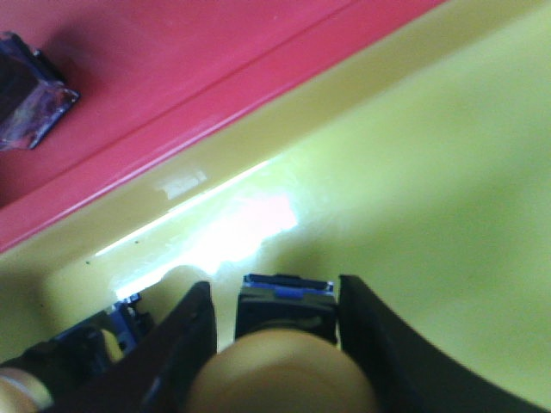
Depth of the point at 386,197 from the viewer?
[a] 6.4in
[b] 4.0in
[a]
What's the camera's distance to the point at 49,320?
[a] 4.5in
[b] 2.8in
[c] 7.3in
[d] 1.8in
[c]
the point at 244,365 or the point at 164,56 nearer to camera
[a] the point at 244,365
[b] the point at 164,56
[a]
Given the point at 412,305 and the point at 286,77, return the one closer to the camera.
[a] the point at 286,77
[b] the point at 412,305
[a]
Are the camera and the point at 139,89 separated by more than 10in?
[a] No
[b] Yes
[a]
